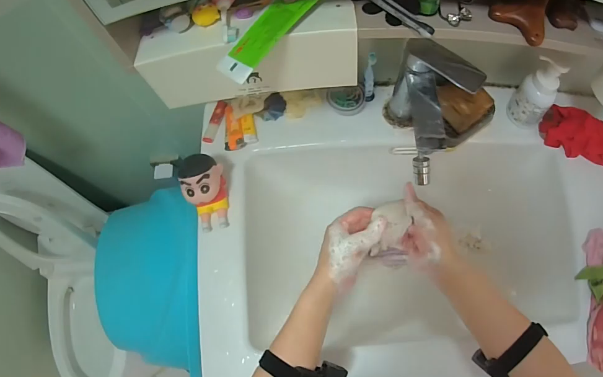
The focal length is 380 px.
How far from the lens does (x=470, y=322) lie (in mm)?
393

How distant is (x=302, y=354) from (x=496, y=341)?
226mm

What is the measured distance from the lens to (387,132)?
616 millimetres

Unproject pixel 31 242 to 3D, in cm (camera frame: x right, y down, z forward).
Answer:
(-89.7, 13.0, 102.2)

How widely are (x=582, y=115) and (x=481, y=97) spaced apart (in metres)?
0.21

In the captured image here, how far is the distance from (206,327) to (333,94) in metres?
0.42

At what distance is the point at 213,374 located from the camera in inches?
20.18

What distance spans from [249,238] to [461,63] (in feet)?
1.29

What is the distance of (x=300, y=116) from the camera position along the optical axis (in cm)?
63.3

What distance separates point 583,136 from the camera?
52.6cm

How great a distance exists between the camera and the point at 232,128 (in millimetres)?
620

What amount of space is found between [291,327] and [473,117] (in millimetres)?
412

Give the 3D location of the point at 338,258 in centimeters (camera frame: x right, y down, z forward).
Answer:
(4.1, 7.8, 42.3)

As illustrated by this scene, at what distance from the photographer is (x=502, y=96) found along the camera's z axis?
2.078 feet

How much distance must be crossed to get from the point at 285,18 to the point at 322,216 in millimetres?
332

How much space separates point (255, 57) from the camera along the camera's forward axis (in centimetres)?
34.4

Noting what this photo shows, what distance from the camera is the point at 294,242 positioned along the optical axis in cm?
58.5

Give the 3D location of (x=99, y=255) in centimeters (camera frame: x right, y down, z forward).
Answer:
(-41.8, 11.9, 69.9)
